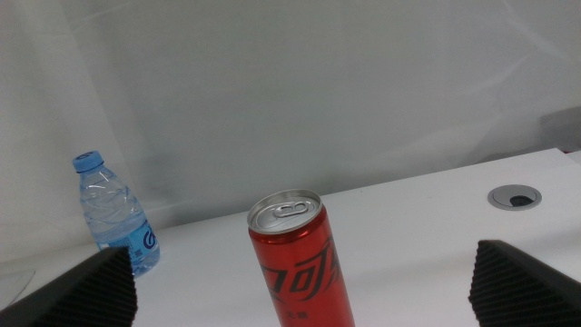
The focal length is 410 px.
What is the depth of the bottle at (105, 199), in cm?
51.5
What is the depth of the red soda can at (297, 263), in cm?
27.9
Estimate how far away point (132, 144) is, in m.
0.589
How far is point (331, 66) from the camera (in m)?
0.552
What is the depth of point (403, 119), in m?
0.591
